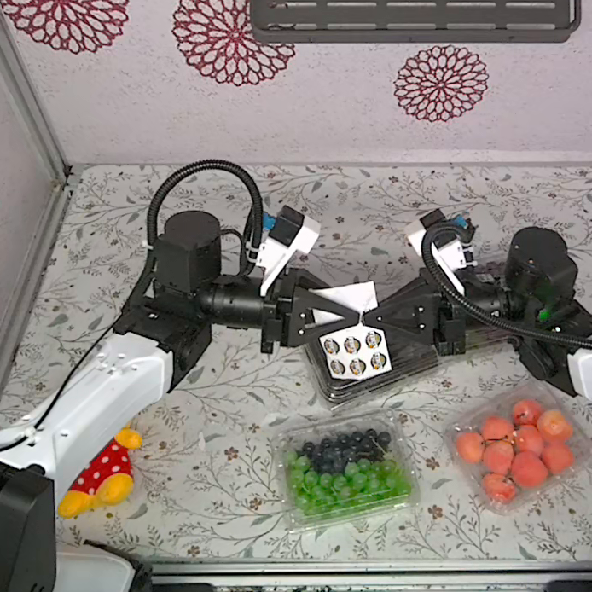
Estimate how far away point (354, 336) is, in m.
0.710
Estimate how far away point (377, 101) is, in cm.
117.7
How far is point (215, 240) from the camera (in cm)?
64.3
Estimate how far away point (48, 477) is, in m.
0.446
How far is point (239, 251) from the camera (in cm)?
66.7
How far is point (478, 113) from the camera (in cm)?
119.8
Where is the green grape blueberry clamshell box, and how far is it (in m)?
(340, 472), 0.824 m
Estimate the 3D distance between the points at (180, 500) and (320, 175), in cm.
62.9
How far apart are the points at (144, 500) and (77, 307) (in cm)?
34.5
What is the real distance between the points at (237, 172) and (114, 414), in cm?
24.3
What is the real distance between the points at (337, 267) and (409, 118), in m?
0.334
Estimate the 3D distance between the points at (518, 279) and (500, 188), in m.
0.581
